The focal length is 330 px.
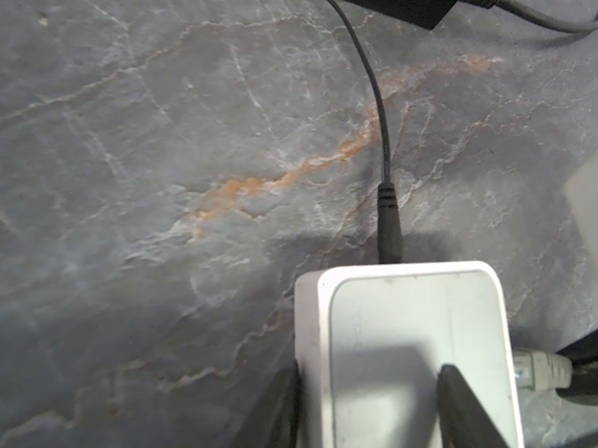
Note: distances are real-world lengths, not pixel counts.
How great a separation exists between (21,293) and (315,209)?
0.08 metres

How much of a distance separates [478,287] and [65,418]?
4.54 inches

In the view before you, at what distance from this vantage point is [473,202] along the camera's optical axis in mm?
140

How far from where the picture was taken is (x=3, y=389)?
0.293ft

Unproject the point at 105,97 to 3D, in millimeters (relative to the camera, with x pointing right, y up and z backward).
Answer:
(-53, 34, -104)

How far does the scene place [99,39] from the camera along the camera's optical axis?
10.6 centimetres

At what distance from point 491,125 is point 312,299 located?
5.03 inches

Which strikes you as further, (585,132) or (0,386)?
(585,132)

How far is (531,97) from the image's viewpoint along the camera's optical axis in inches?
6.55

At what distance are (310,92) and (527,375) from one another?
0.430 feet

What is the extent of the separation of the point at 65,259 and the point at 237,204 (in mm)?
43

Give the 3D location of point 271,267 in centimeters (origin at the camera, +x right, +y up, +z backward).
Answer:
(-0.7, -1.2, -11.0)

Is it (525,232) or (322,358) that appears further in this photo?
(525,232)

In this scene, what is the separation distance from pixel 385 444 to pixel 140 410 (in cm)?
6.2

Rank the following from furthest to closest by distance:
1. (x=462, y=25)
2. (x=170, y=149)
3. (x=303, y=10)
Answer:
(x=462, y=25), (x=303, y=10), (x=170, y=149)

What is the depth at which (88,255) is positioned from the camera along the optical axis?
9.7cm

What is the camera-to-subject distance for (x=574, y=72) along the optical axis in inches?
7.30

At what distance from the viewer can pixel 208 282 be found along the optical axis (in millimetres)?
104

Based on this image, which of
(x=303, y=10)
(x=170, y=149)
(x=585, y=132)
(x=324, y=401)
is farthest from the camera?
(x=585, y=132)

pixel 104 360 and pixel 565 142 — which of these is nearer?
pixel 104 360

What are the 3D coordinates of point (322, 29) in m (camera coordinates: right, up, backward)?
(0.010, 0.073, -0.129)

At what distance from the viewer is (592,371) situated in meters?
0.11

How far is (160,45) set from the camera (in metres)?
0.11
